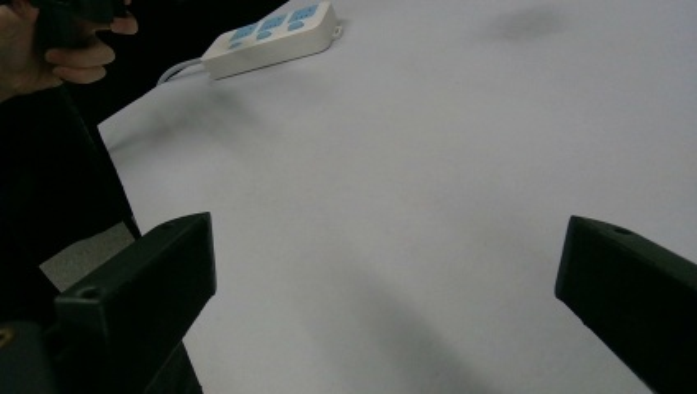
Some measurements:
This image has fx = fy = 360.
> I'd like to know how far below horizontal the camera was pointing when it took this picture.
roughly 44 deg
